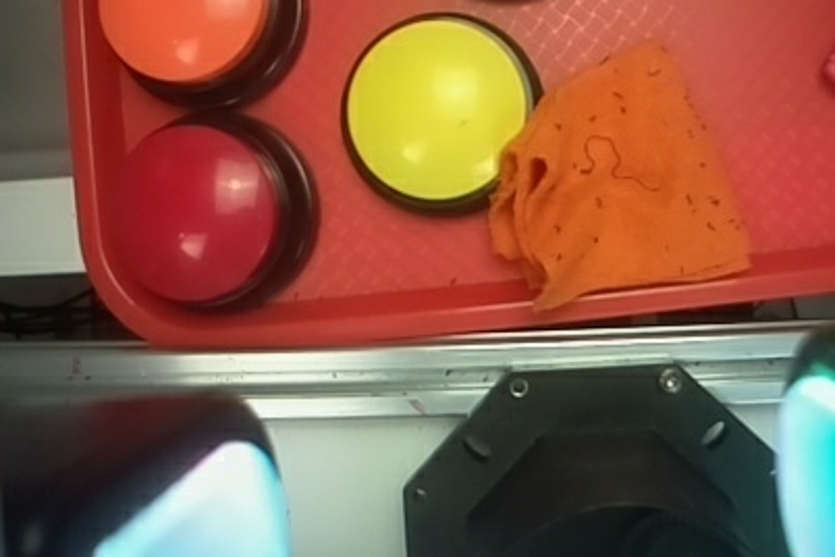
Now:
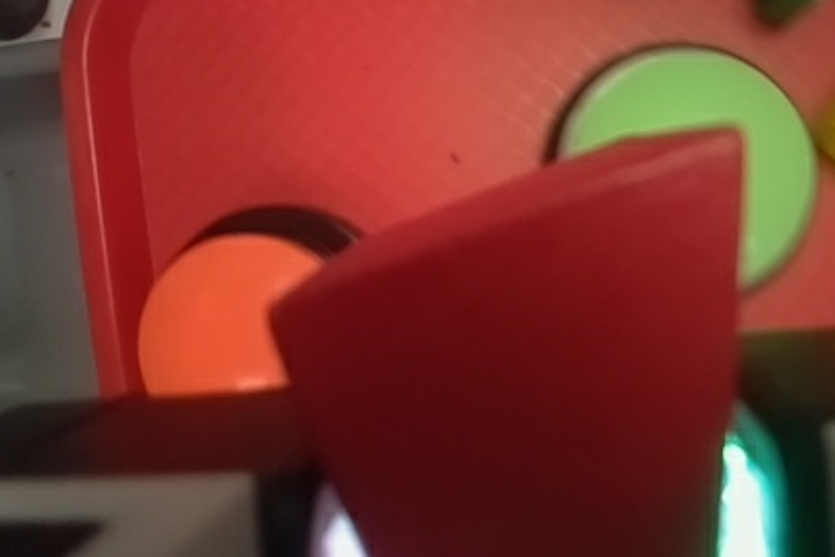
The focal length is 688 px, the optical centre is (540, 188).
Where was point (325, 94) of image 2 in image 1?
out of view
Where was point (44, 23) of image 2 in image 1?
out of view
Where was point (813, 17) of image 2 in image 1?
out of view
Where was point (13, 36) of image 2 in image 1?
out of view
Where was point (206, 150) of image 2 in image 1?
out of view
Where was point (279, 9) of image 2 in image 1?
out of view
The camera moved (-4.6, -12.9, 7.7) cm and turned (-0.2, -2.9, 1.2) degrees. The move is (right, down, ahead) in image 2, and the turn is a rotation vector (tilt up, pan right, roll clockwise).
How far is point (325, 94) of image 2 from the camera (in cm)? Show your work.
Match in image 1: out of view, so can't triangulate
Estimated depth ≈ 24.5 cm
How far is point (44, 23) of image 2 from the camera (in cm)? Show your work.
Match in image 1: out of view, so can't triangulate
Estimated depth ≈ 25.1 cm
